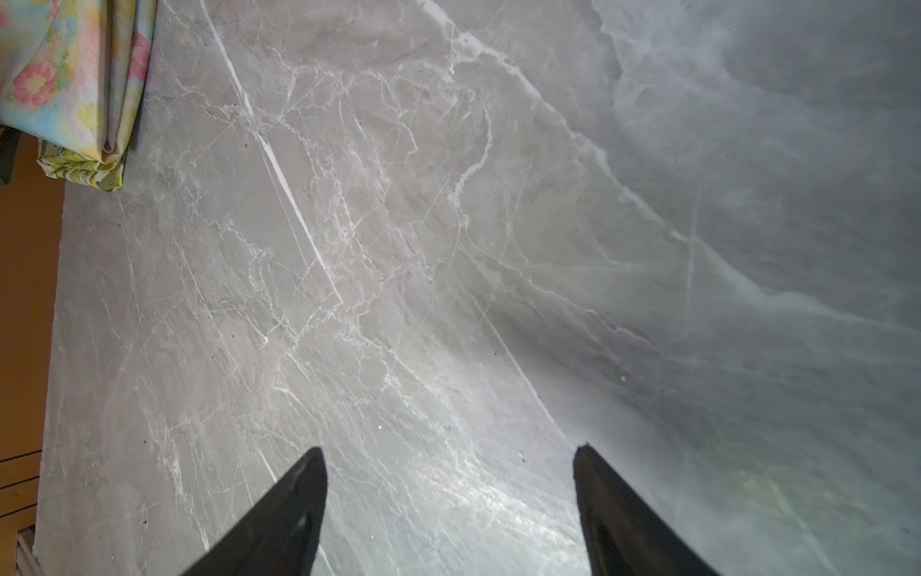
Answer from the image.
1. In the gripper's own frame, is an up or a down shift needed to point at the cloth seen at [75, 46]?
up
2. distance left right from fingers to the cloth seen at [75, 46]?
left 13.1 inches
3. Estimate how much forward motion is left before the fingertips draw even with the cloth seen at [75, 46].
10.7 inches
